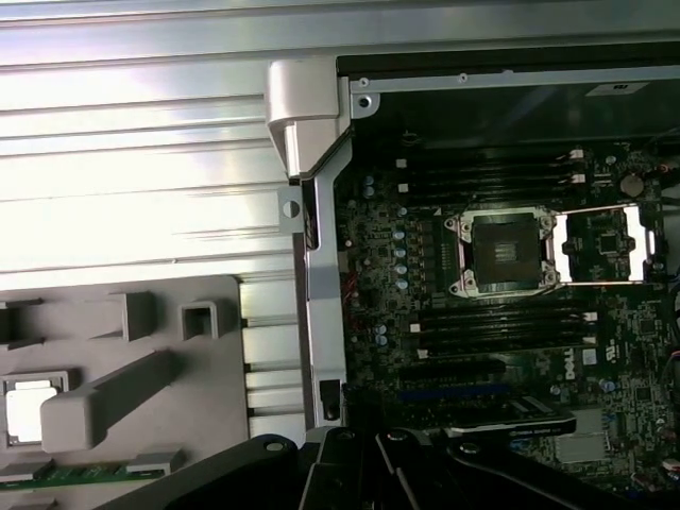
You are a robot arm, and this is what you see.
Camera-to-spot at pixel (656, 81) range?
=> 0.234m
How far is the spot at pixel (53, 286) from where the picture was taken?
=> 0.366m
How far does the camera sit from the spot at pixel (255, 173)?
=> 0.372m
